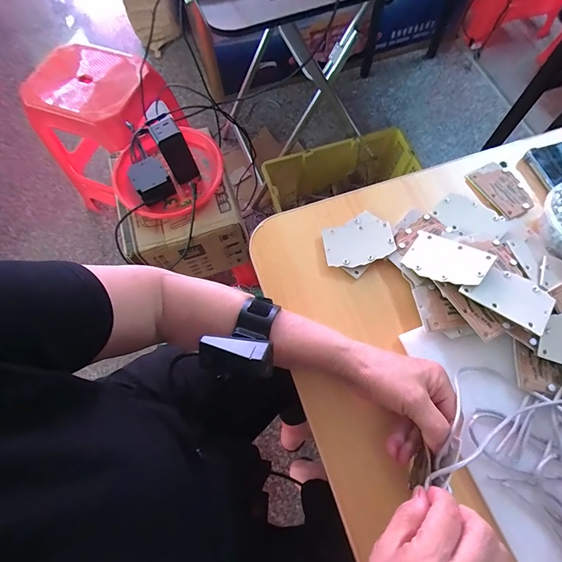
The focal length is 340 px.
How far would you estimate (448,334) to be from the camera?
0.368 metres

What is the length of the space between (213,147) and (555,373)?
70.2 cm

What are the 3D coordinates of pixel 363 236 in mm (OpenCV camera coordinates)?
(102, -56, 418)

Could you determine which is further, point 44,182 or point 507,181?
point 44,182

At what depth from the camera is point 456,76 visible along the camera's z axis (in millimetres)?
1491

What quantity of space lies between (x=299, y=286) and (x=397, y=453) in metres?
0.201

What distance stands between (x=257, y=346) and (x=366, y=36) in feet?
4.832

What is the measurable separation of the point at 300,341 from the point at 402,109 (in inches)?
57.95

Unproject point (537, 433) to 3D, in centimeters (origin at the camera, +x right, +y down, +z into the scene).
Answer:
(25.4, 15.1, 33.1)

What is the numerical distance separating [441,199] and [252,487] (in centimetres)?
47.9

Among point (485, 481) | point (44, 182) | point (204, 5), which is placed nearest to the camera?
point (485, 481)

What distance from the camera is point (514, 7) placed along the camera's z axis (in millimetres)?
1450

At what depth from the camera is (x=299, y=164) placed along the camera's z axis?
42.60 inches

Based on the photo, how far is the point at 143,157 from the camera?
748 mm

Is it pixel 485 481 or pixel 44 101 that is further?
pixel 44 101

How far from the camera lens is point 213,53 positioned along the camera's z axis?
128.0cm

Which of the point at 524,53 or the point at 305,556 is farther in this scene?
the point at 524,53

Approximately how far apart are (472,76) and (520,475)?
67.59 inches

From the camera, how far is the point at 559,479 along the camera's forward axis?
31.8 centimetres

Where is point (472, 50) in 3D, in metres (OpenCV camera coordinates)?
(0.859, -1.030, 1.500)

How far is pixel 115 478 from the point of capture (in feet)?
0.706

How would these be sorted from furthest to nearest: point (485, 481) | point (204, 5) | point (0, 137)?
point (0, 137) > point (204, 5) > point (485, 481)

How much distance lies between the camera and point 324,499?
1.980ft
